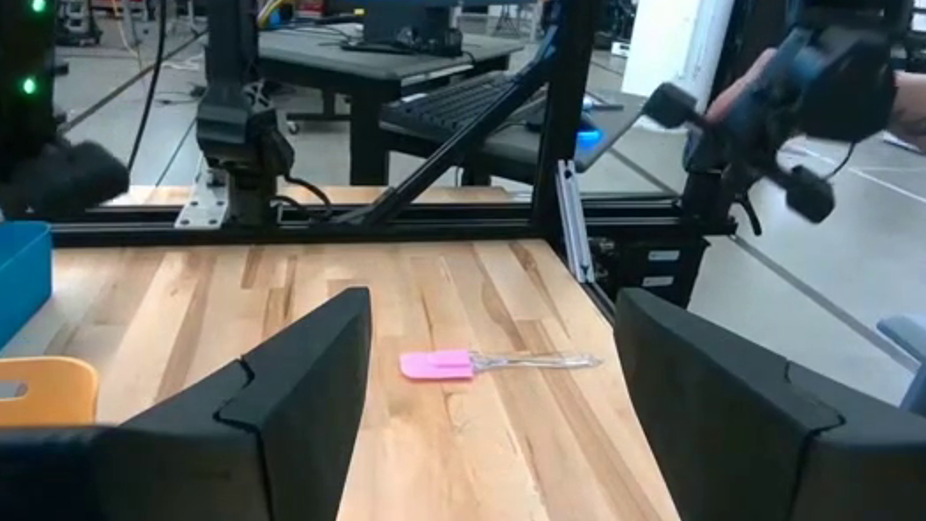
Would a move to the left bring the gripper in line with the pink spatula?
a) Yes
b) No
a

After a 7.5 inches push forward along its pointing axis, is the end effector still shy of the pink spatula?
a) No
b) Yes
b

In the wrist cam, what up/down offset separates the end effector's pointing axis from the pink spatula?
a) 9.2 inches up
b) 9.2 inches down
b

